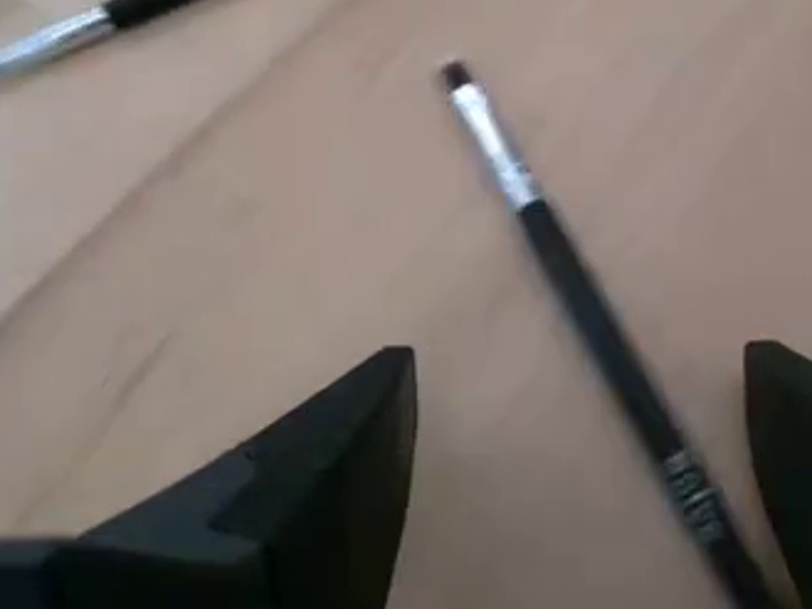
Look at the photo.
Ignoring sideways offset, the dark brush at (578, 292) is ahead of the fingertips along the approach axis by 0.8 centimetres.
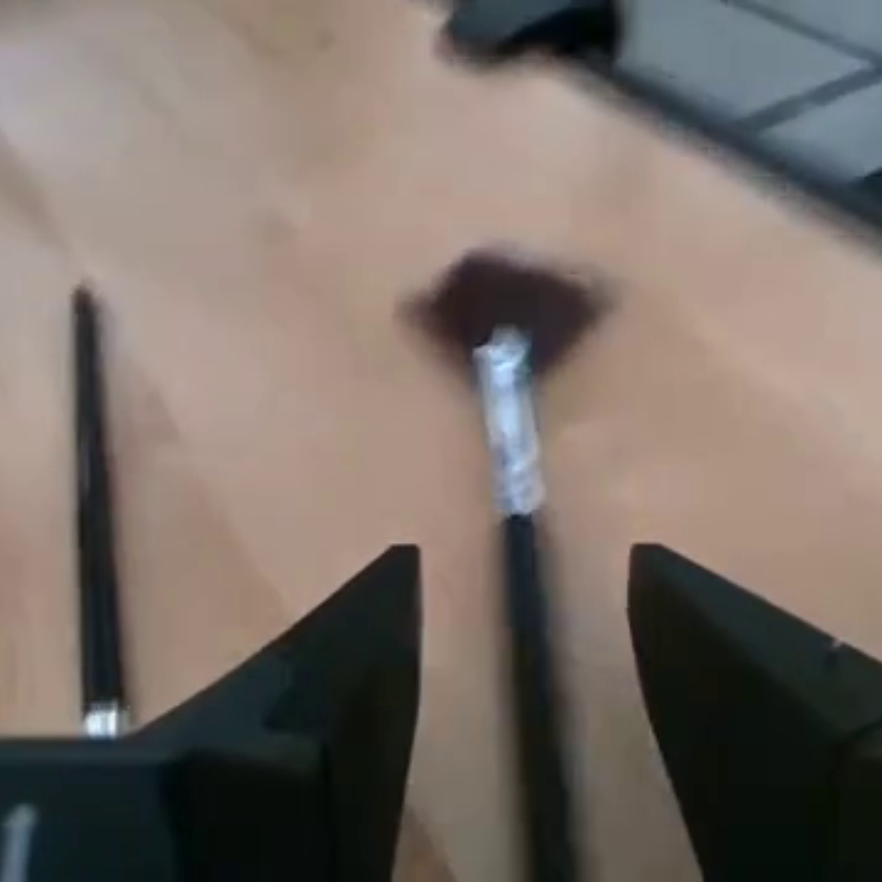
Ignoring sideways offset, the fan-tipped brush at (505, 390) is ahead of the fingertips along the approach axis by 4.8 centimetres.
